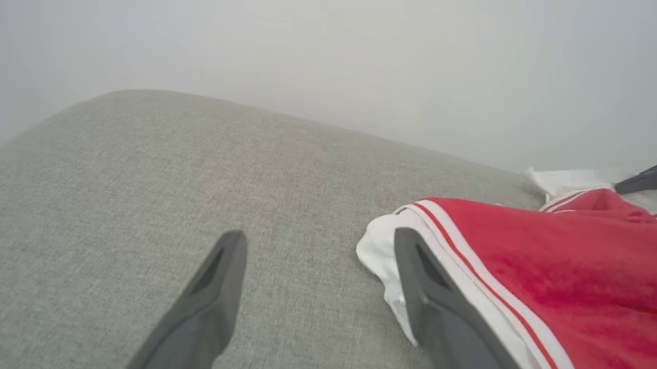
Camera distance of the spot at 386,359 (centimeters)? Number only.
19.0

How far into the scene is the spot at 64,72, counting from the camera (centimeters)? Number only.
57.1

Check if the spot at 498,309 is closer to camera than the spot at 0,188. (yes/no)
yes

i need the depth for the spot at 554,255
[centimeters] Number only.
21.4

Which is the closer of the two, the spot at 118,283 or the spot at 302,197?
spot at 118,283

What's the length of the vector from the spot at 0,188 to the spot at 498,309 (centimeters)? Number only.
33.2

